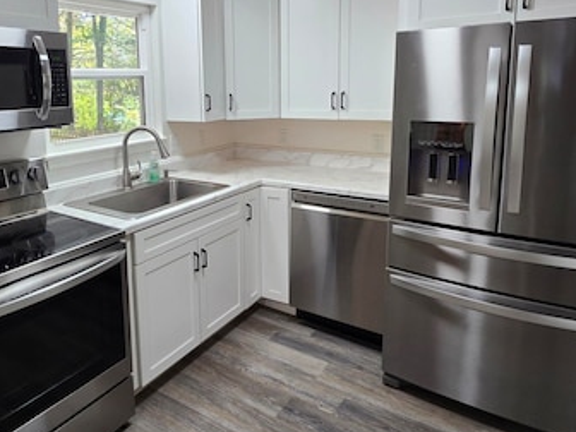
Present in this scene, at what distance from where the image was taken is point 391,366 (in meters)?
2.56

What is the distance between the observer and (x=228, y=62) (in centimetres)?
300

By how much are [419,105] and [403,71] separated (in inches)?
6.8

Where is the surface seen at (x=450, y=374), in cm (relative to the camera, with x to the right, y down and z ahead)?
(71, 70, 241)

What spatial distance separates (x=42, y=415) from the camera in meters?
1.70

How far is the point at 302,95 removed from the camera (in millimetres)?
3131

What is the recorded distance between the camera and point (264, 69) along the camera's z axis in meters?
3.11

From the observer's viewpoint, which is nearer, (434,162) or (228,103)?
(434,162)

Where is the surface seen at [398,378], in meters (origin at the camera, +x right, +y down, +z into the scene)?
(0.51, 0.78, 2.57)

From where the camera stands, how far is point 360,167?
10.8 ft

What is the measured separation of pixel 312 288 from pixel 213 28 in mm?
1764

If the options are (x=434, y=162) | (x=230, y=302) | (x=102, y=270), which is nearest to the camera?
(x=102, y=270)

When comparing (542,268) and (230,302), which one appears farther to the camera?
(230,302)

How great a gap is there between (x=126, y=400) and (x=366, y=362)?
1329 millimetres

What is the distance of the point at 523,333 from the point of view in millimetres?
2212

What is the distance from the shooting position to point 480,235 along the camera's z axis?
2.20 metres

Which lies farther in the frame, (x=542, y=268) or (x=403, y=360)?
(x=403, y=360)

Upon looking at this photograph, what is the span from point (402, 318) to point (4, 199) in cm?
198

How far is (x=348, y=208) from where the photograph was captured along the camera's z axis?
8.76 ft

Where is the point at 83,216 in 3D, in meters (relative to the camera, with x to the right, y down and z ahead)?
(-0.99, 0.00, 2.10)

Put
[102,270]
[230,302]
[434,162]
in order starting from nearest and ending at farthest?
[102,270] → [434,162] → [230,302]

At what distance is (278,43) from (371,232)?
4.72ft

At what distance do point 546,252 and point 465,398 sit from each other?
30.6 inches
